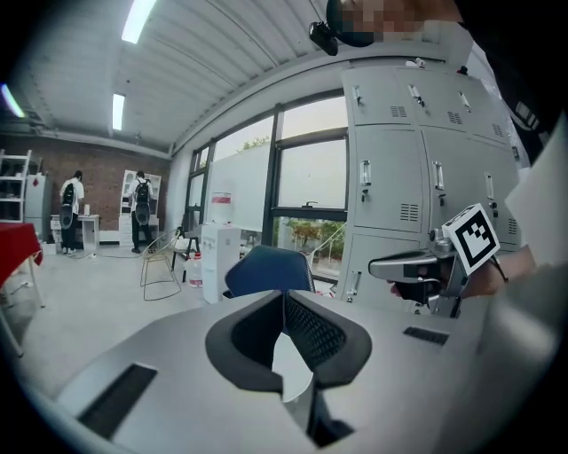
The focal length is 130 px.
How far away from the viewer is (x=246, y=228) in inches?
78.10

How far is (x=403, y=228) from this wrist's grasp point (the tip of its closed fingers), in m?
0.539

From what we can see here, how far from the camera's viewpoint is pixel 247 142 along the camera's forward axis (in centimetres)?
206.7

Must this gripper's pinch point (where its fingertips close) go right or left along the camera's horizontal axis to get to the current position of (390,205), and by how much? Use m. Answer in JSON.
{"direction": "right", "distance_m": 0.403}

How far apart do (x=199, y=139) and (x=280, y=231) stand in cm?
300.7

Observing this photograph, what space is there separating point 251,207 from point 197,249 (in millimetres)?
1025

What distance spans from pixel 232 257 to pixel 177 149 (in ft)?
12.893

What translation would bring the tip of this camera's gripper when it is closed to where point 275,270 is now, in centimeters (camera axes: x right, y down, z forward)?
(-4.7, 16.9, 52.0)

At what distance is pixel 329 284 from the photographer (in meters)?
1.276

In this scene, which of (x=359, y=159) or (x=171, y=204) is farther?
(x=171, y=204)

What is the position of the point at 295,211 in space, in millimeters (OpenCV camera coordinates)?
(139, -146, 1493)

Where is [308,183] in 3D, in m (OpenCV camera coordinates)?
(0.275, -0.449, 1.438)

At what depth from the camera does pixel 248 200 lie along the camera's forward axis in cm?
195.6

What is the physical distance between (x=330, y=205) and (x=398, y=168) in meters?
0.906

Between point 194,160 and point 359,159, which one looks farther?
point 194,160

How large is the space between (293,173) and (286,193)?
0.259 metres

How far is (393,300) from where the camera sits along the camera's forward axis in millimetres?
412

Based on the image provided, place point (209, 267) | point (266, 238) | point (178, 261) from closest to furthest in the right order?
1. point (209, 267)
2. point (266, 238)
3. point (178, 261)

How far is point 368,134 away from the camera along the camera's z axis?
46.3cm

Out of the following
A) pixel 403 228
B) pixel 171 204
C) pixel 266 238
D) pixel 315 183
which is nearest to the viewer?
pixel 403 228

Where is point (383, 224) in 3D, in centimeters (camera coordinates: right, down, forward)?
(38.9, 0.2, 45.1)

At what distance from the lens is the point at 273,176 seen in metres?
1.612

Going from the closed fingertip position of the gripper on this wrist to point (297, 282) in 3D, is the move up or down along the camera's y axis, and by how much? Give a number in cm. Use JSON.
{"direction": "down", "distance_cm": 20.6}

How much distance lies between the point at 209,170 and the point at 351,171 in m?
2.917

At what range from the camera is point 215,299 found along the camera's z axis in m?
1.200

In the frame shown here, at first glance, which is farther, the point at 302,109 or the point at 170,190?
the point at 170,190

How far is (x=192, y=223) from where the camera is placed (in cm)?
308.2
